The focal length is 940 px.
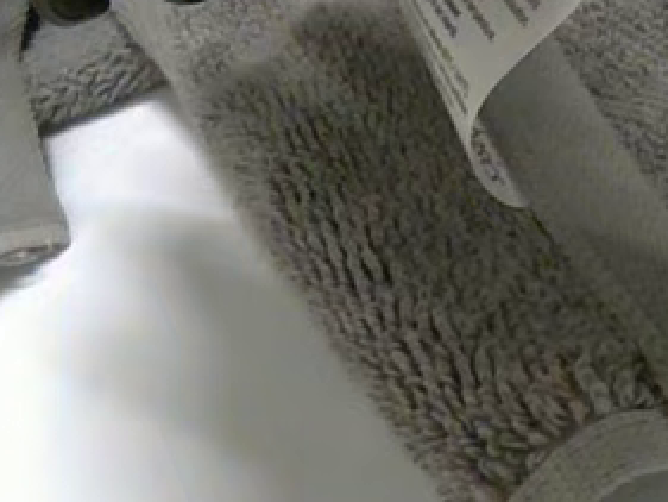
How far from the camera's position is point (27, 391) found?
19.8 centimetres

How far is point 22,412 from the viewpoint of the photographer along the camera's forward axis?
195mm

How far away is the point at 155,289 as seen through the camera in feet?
0.673

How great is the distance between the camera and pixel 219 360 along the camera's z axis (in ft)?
0.614

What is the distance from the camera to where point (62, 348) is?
20.3 centimetres

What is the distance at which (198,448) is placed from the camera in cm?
17.6

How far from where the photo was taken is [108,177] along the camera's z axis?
0.759ft

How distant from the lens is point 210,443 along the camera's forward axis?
0.176 m
